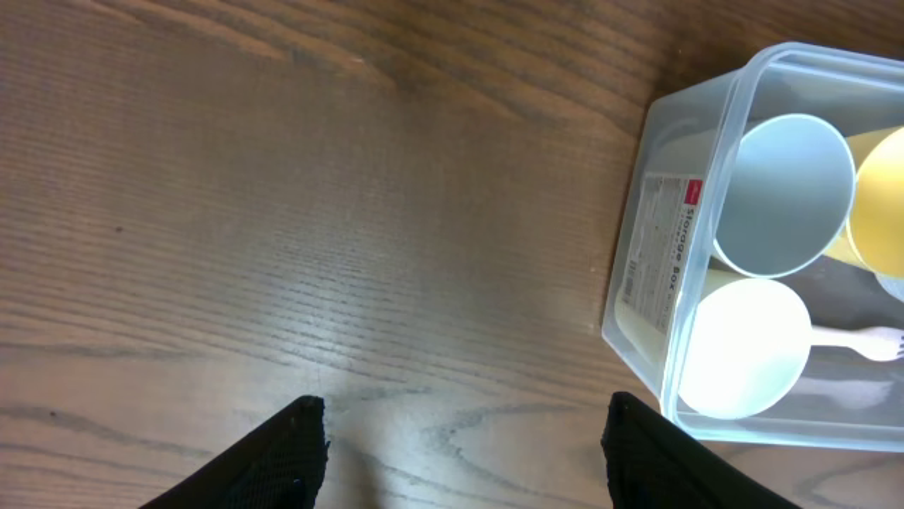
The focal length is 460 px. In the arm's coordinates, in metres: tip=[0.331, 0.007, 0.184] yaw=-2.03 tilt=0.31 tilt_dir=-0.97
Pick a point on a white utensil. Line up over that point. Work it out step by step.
White utensil: at (877, 341)
Where the gripper would land: (405, 252)
Error right in the picture: about 0.345 m
Error up in the picture: about -0.071 m
Picture right, in the arm's axes = (cos(yaw), sin(yaw)) = (cos(-2.03), sin(-2.03)) = (-0.443, -0.896)
Picture up, in the arm's axes = (-sin(yaw), cos(yaw)) = (0.896, -0.443)
Move = error right * picture right + error up * picture up = 0.345 * (-0.443, -0.896) + (-0.071) * (0.896, -0.443) = (-0.216, -0.278) m
Target = tip + move = (0.331, 0.007) + (-0.216, -0.278) = (0.115, -0.271) m
Length of the move = sqrt((-0.216)^2 + (-0.278)^2) = 0.352 m
Lined up before the move (within 0.02 m)? 0.352 >= 0.02, so no
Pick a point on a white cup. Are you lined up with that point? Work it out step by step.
White cup: at (749, 348)
Where the gripper would land: (405, 252)
Error right in the picture: about 0.166 m
Error up in the picture: about -0.036 m
Picture right, in the arm's axes = (cos(yaw), sin(yaw)) = (cos(-2.03), sin(-2.03)) = (-0.443, -0.896)
Picture up, in the arm's axes = (-sin(yaw), cos(yaw)) = (0.896, -0.443)
Move = error right * picture right + error up * picture up = 0.166 * (-0.443, -0.896) + (-0.036) * (0.896, -0.443) = (-0.106, -0.133) m
Target = tip + move = (0.331, 0.007) + (-0.106, -0.133) = (0.225, -0.126) m
Length of the move = sqrt((-0.106)^2 + (-0.133)^2) = 0.170 m
Lined up (within 0.02 m)? 0.170 >= 0.02, so no
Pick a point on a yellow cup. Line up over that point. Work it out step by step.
Yellow cup: at (867, 246)
Where the gripper would land: (405, 252)
Error right in the picture: about 0.227 m
Error up in the picture: about 0.014 m
Picture right, in the arm's axes = (cos(yaw), sin(yaw)) = (cos(-2.03), sin(-2.03)) = (-0.443, -0.896)
Picture up, in the arm's axes = (-sin(yaw), cos(yaw)) = (0.896, -0.443)
Move = error right * picture right + error up * picture up = 0.227 * (-0.443, -0.896) + 0.014 * (0.896, -0.443) = (-0.088, -0.210) m
Target = tip + move = (0.331, 0.007) + (-0.088, -0.210) = (0.243, -0.203) m
Length of the move = sqrt((-0.088)^2 + (-0.210)^2) = 0.228 m
Lined up before the move (within 0.02 m)? 0.228 >= 0.02, so no
